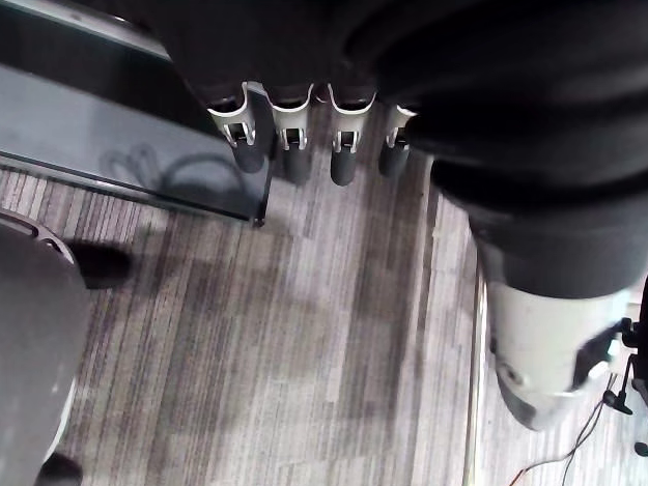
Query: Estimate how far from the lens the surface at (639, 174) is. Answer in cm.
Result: ~5.8 cm
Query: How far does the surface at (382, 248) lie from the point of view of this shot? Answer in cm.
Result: ~76.6 cm
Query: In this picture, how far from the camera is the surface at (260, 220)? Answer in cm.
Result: ~49.4 cm
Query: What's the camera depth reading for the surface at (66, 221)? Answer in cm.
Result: ~50.6 cm
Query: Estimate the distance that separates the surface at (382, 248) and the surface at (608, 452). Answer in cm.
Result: ~131.2 cm
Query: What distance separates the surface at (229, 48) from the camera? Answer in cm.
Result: ~7.6 cm
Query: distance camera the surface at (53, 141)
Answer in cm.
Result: ~38.9 cm
